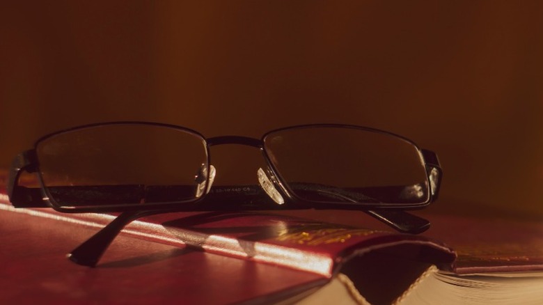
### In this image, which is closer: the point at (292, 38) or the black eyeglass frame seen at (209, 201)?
It looks like the black eyeglass frame seen at (209, 201) is nearer.

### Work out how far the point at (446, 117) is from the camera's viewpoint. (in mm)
Approximately 394 millimeters.

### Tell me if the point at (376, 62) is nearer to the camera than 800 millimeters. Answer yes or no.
yes

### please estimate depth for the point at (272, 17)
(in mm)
It's roughly 408 millimeters from the lens.

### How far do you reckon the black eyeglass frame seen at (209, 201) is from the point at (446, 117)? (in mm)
The distance is about 151 millimeters.

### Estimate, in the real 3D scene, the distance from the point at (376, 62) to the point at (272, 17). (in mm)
My estimate is 50 millimeters.

